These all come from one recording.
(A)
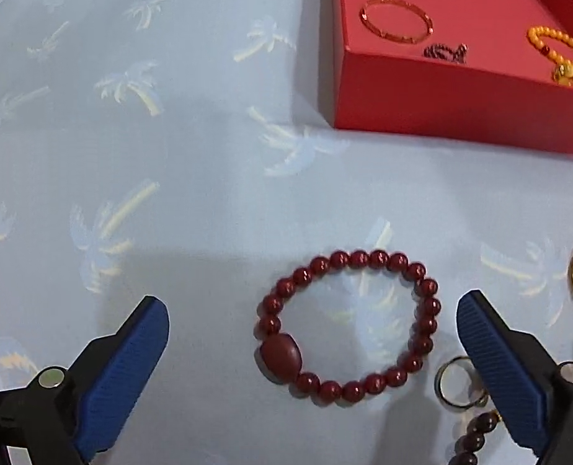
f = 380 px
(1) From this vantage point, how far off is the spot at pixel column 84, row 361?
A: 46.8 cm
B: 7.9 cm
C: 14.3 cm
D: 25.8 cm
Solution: B: 7.9 cm
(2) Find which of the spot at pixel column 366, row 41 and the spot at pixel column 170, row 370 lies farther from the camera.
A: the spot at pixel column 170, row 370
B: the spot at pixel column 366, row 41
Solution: B: the spot at pixel column 366, row 41
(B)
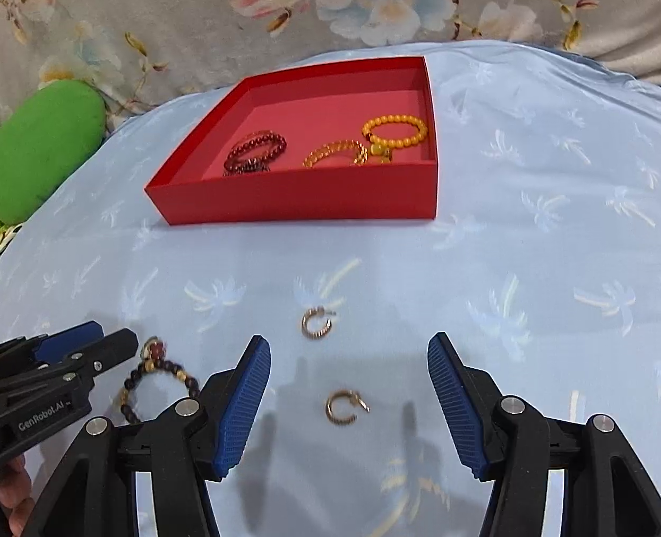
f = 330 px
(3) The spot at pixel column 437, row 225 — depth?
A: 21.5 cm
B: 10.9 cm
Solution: A: 21.5 cm
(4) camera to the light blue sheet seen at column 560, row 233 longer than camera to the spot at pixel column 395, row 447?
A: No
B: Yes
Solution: B: Yes
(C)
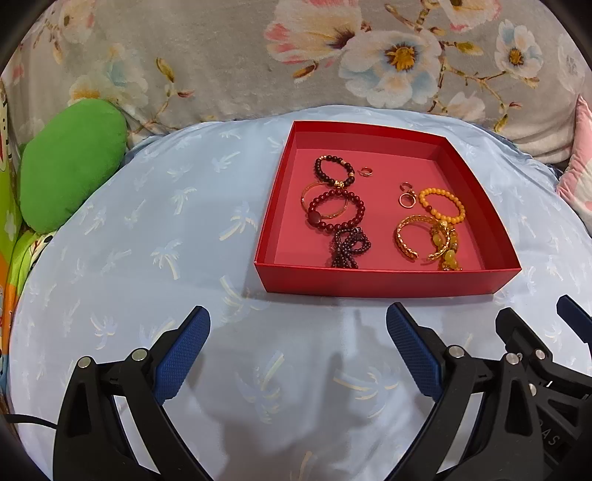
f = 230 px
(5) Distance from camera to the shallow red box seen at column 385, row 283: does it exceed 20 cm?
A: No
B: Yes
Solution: A: No
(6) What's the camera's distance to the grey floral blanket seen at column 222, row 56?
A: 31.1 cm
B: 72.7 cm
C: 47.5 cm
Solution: A: 31.1 cm
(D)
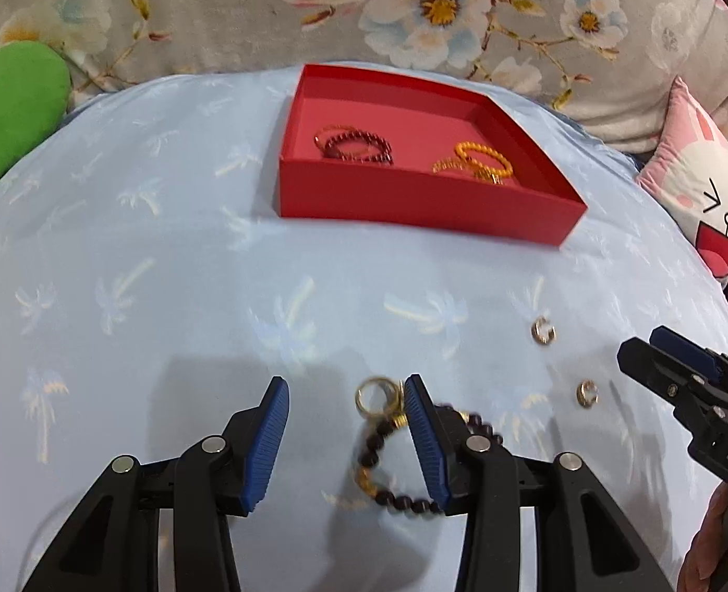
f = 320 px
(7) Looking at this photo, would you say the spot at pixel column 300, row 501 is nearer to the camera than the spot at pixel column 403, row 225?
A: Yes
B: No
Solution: A: Yes
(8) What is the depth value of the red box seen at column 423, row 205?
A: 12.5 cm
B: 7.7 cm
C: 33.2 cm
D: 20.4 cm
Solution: D: 20.4 cm
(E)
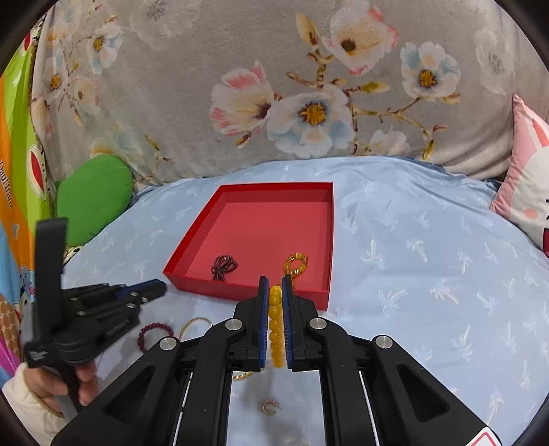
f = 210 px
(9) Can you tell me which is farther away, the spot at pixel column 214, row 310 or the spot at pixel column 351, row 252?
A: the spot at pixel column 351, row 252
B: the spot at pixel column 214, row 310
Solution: A: the spot at pixel column 351, row 252
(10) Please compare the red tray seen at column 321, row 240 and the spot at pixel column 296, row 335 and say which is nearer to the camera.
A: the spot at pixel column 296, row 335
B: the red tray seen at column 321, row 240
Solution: A: the spot at pixel column 296, row 335
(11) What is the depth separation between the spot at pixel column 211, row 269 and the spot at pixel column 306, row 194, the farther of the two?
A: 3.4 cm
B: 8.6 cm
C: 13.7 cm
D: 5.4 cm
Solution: B: 8.6 cm
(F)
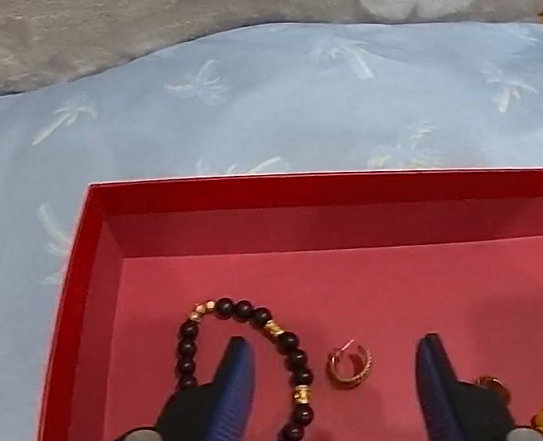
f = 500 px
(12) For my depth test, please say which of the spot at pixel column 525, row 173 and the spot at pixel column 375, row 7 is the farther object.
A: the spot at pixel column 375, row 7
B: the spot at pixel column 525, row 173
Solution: A: the spot at pixel column 375, row 7
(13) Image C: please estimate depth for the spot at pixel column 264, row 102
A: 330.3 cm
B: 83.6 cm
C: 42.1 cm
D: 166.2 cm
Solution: C: 42.1 cm
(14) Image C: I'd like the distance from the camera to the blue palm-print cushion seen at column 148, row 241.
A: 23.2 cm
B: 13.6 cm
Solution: A: 23.2 cm
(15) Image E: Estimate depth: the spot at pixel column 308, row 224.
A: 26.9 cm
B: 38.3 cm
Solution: B: 38.3 cm
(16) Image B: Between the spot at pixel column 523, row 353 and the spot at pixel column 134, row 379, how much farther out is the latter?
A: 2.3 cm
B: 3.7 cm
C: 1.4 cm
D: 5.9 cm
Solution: B: 3.7 cm
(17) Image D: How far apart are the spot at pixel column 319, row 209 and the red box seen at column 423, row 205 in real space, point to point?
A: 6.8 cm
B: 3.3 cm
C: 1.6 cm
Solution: A: 6.8 cm
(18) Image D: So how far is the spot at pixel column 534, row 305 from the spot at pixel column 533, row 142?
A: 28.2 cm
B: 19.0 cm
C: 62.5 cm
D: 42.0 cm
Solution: B: 19.0 cm
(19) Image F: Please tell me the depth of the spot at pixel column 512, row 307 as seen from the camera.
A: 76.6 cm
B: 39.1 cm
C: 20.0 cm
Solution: C: 20.0 cm
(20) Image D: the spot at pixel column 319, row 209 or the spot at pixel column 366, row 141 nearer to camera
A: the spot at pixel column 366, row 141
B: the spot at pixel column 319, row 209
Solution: B: the spot at pixel column 319, row 209
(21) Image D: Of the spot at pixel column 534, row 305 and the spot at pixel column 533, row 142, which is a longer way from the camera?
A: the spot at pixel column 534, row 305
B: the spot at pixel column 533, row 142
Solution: B: the spot at pixel column 533, row 142
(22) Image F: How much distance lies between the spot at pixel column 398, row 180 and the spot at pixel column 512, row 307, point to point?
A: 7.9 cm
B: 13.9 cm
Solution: A: 7.9 cm
